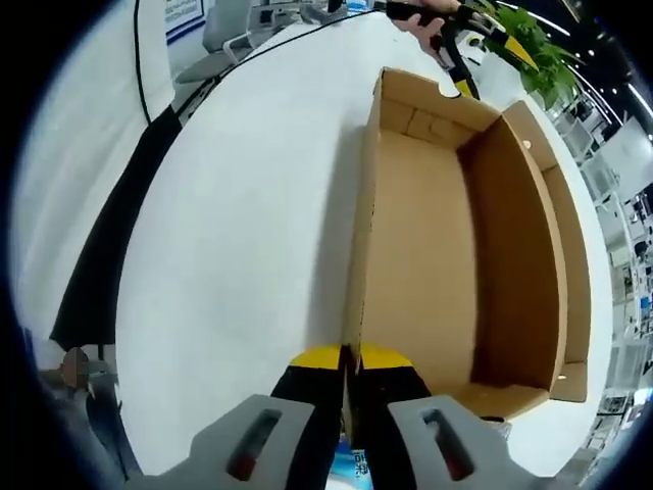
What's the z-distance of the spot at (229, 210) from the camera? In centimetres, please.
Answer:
18.4 cm
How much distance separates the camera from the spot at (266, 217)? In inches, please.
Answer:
7.3 in
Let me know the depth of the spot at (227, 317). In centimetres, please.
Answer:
15.5 cm
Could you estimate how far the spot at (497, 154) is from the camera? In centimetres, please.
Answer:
17.9 cm
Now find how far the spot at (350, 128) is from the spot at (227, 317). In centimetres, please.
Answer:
24.6 cm
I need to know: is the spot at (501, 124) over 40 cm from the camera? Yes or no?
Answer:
no
